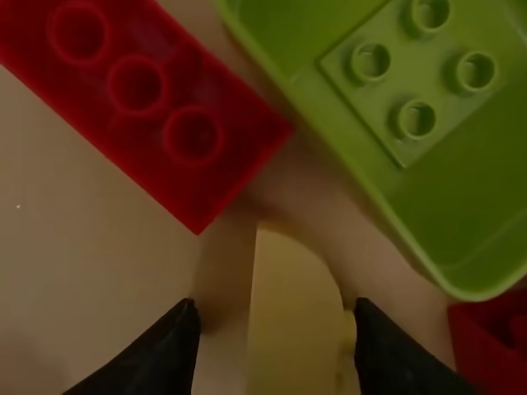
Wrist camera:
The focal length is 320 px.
(1) tool tip to the green hollow block at pixel <460, 190>, distance please
(Unit: centimetres)
Solution: 6.0 cm.
(2) tool tip to the pale yellow block at pixel <297, 321>, distance please
(Unit: centimetres)
Solution: 1.8 cm.
(3) tool tip to the red brick at pixel <165, 107>, distance please
(Unit: centimetres)
Solution: 6.5 cm.
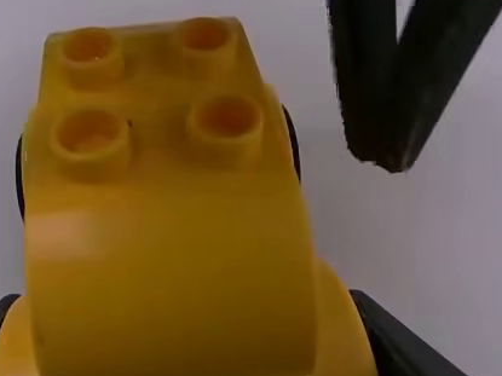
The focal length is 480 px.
(4) tool tip to the yellow block at pixel <169, 275>, distance please
(Unit: centimetres)
Solution: 4.6 cm.
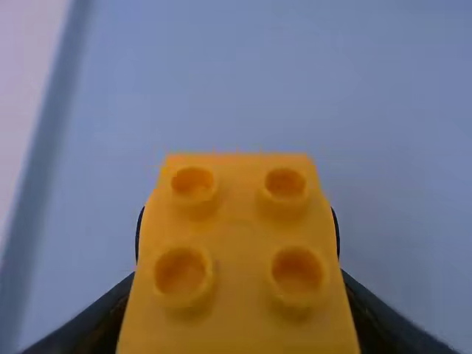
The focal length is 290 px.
(5) tool tip to the yellow block at pixel <237, 229>, distance please
(Unit: centimetres)
Solution: 3.4 cm.
